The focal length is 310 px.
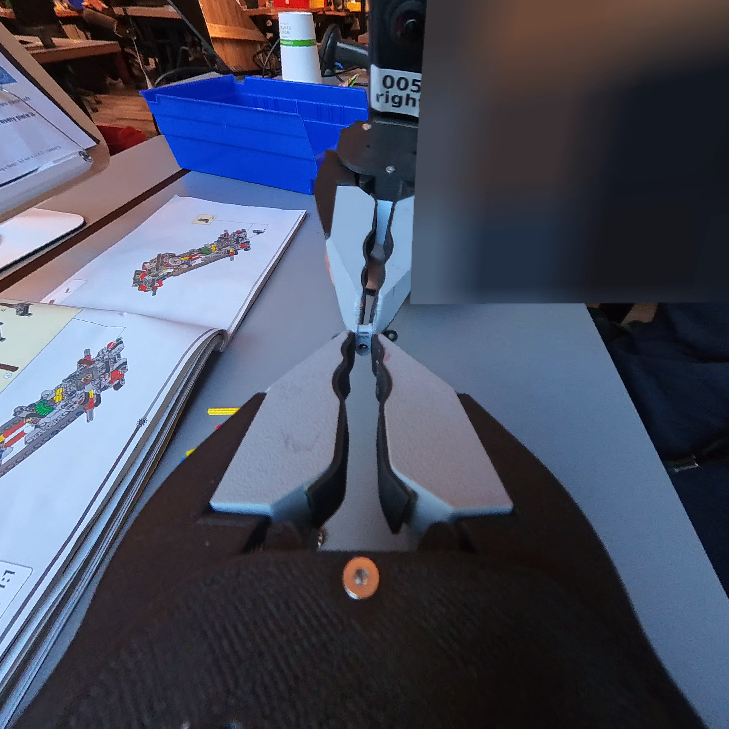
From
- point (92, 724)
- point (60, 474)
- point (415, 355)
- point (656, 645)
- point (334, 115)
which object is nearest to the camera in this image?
point (92, 724)

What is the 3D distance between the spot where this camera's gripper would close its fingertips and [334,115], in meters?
0.59

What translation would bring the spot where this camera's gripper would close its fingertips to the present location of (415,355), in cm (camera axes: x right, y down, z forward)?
(4.4, 0.8, 11.1)

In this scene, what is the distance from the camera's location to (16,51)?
0.33 metres

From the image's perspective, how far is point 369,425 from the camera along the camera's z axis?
21.8cm

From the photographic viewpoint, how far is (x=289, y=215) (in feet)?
1.39

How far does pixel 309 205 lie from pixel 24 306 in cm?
34.0

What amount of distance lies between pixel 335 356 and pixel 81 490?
0.17 m

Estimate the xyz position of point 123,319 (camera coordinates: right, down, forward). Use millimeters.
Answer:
(-200, -37, 254)

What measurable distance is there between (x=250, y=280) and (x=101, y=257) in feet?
0.57

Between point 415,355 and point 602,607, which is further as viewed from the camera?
point 415,355

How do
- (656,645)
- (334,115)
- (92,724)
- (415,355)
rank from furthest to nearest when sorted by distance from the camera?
1. (334,115)
2. (415,355)
3. (656,645)
4. (92,724)

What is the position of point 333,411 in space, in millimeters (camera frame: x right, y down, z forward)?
(-9, 14, 88)

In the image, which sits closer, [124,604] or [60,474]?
[124,604]

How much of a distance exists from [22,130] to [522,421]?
549mm

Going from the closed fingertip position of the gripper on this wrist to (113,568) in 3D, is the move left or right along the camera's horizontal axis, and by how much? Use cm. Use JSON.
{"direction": "left", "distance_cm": 4.4}

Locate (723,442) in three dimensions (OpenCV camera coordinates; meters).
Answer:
(0.231, 0.050, 0.197)

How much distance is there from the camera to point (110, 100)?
3.66 metres

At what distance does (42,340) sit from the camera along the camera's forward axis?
234 millimetres

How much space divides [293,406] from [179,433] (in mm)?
164

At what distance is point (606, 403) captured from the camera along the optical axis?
0.23m

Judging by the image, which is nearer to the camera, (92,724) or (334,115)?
(92,724)

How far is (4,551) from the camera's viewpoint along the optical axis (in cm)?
15.2

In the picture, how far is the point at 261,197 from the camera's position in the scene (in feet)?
1.53

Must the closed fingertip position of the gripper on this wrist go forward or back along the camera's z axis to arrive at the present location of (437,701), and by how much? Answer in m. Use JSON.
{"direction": "back", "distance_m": 0.114}

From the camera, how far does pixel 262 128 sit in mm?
423

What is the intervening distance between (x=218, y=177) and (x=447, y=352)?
19.83 inches
